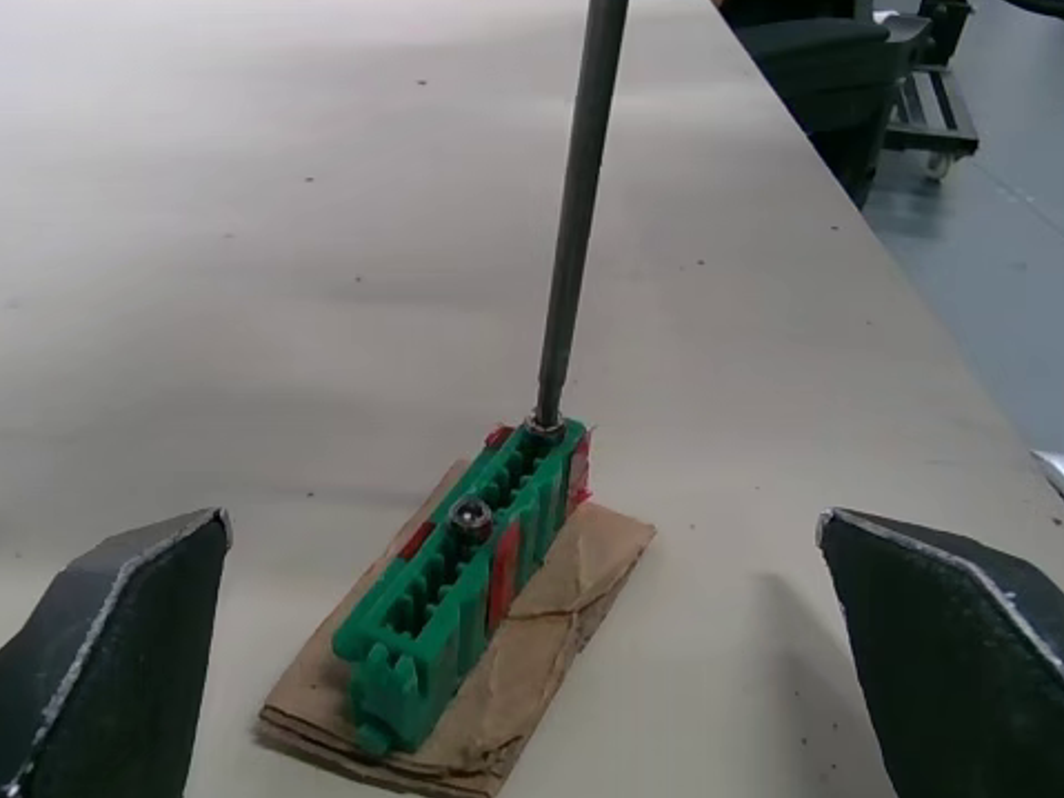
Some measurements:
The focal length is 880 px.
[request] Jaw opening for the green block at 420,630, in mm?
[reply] 14 mm.
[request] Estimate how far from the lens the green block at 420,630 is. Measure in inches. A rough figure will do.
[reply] 4 in.
